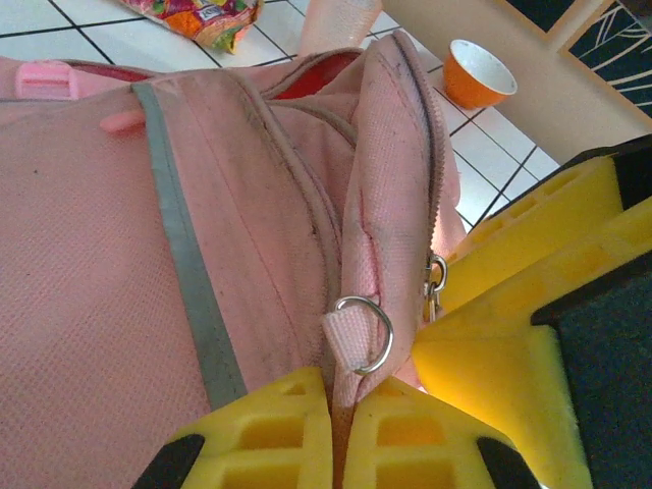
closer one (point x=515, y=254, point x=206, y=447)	point x=206, y=447
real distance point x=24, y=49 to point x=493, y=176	52 cm
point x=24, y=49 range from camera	33 cm
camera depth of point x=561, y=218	11 cm
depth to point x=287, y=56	49 cm
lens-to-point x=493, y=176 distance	53 cm
